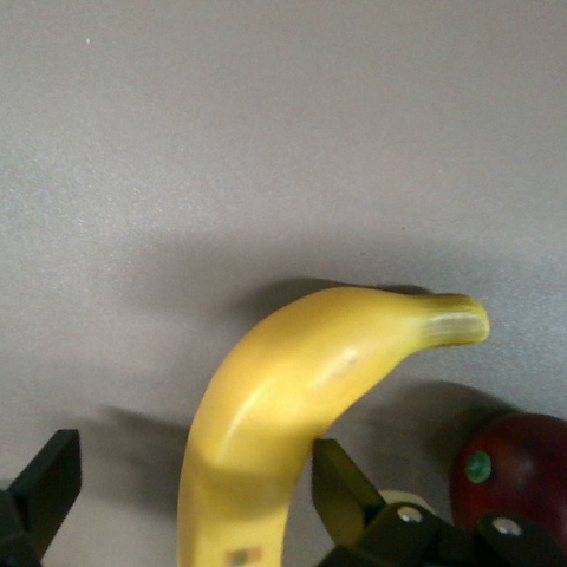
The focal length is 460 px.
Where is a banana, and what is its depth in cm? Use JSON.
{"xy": [299, 369], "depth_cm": 13.8}
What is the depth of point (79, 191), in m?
0.168
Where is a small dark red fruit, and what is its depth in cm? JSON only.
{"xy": [530, 466], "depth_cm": 12.9}
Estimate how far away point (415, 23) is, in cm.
15.9
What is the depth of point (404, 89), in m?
0.161
